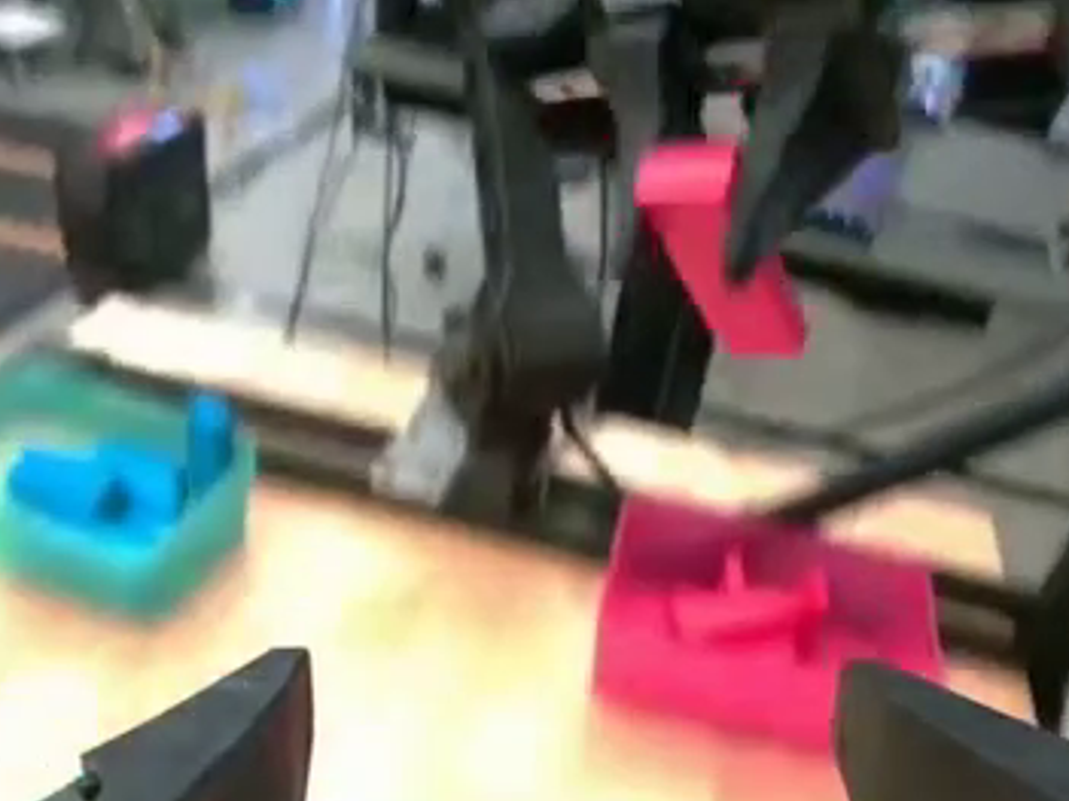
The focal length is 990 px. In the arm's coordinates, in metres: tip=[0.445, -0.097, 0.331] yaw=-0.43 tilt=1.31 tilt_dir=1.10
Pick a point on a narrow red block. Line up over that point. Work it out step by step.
Narrow red block: at (753, 318)
Spot straight below the gripper: below the picture
Error right in the picture ≈ 0.069 m
Error up in the picture ≈ 0.193 m
Picture right, in the arm's axes = (cos(yaw), sin(yaw)) = (cos(-0.43), sin(-0.43)) = (0.909, -0.417)
Picture up, in the arm's axes = (-sin(yaw), cos(yaw)) = (0.417, 0.909)
Move = error right · picture right + error up · picture up = 0.069 · (0.909, -0.417) + 0.193 · (0.417, 0.909) = (0.143, 0.147) m
New position = tip + move = (0.445, -0.097) + (0.143, 0.147) = (0.588, 0.050) m
Distance to move = √(0.143² + 0.147²) = 0.205 m
Lined up already (within 0.02 m)? 0.205 ≥ 0.02, so no
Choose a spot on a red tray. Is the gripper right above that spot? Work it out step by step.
Red tray: at (726, 659)
Spot straight below the gripper: below the picture
Error right in the picture ≈ 0.148 m
Error up in the picture ≈ 0.315 m
Picture right, in the arm's axes = (cos(yaw), sin(yaw)) = (cos(-0.43), sin(-0.43)) = (0.909, -0.417)
Picture up, in the arm's axes = (-sin(yaw), cos(yaw)) = (0.417, 0.909)
Move = error right · picture right + error up · picture up = 0.148 · (0.909, -0.417) + 0.315 · (0.417, 0.909) = (0.266, 0.225) m
New position = tip + move = (0.445, -0.097) + (0.266, 0.225) = (0.711, 0.128) m
Distance to move = √(0.266² + 0.225²) = 0.348 m
Lined up (within 0.02 m)? 0.348 ≥ 0.02, so no
